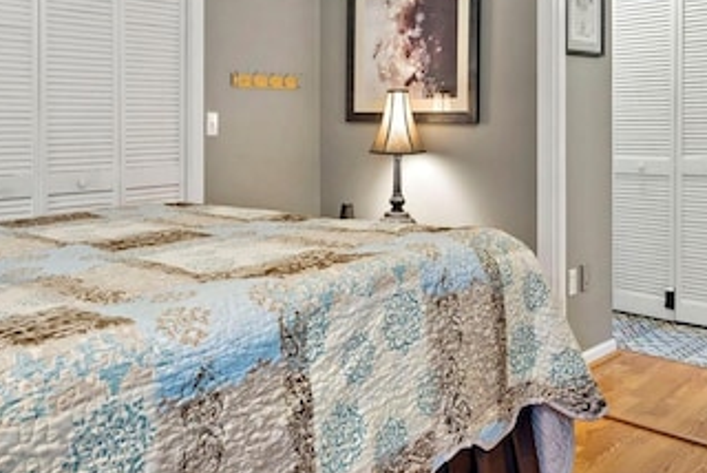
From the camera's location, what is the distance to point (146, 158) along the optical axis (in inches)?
132

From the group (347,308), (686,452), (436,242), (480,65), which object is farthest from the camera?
(480,65)

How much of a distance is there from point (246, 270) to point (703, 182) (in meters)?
3.67

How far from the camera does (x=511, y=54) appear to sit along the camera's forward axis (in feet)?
10.8

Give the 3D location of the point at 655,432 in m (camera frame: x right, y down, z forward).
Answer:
(1.12, 0.72, 2.99)

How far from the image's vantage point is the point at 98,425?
910 millimetres

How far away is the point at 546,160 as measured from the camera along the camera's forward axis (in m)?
3.24

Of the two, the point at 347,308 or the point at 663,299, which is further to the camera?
the point at 663,299

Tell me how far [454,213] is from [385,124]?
0.54 meters

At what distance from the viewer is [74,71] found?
304cm

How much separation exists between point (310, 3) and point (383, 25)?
1.73ft

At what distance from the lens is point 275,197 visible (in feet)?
13.0

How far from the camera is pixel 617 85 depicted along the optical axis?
4604 millimetres

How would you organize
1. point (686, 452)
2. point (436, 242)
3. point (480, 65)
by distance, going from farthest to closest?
1. point (480, 65)
2. point (686, 452)
3. point (436, 242)

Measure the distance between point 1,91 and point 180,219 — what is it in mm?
1232

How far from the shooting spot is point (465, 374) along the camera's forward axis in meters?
1.59

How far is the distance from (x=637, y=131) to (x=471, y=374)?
341 cm

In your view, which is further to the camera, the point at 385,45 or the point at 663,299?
the point at 663,299

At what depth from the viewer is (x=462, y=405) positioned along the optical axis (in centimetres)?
157

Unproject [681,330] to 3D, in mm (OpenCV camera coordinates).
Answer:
(1808, 501, 4382)

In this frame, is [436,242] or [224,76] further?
[224,76]

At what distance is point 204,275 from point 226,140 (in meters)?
2.45

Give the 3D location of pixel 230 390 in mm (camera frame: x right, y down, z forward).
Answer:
(-187, 226, 1095)
